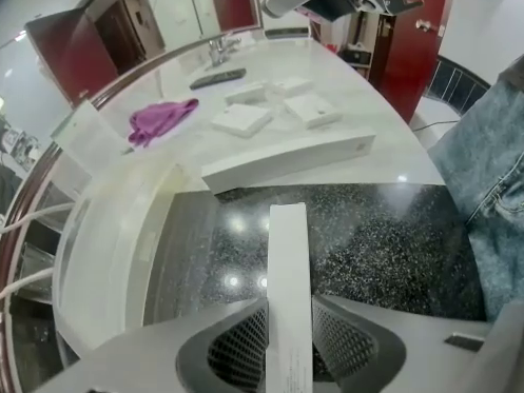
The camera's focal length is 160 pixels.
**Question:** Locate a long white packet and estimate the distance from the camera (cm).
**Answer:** (289, 298), 9.8 cm

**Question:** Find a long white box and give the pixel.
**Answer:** (287, 162)

